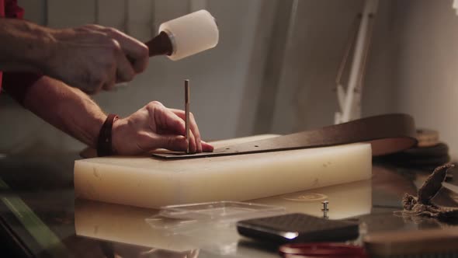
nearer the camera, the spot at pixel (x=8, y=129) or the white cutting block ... the white cutting block
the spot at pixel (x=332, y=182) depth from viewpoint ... 109.2 cm
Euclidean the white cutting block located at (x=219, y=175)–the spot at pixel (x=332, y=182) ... 15.2 cm
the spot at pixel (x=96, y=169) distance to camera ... 103.4 cm
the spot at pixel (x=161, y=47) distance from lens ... 103.1 cm
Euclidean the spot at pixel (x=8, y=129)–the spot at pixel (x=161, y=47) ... 48.0 cm
